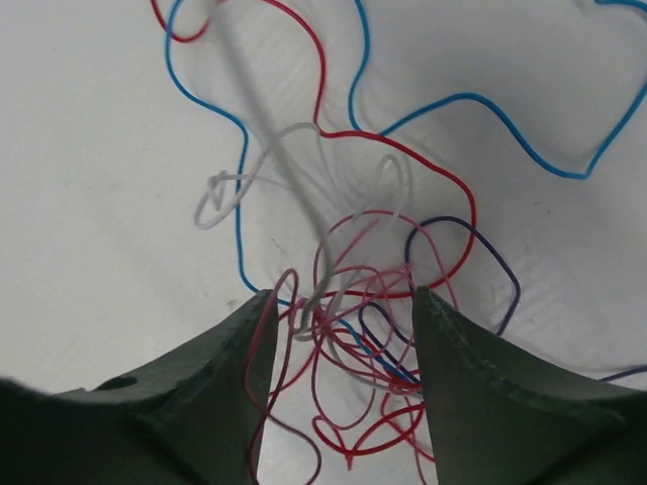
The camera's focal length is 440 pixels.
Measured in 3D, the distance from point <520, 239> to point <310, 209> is 8.5 cm.
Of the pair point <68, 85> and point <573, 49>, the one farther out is point <68, 85>.
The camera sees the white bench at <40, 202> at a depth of 21.7 cm.
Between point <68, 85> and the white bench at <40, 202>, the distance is 5.8 cm.
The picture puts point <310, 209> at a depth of 18.3 cm.
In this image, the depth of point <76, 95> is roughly 20.1 cm.
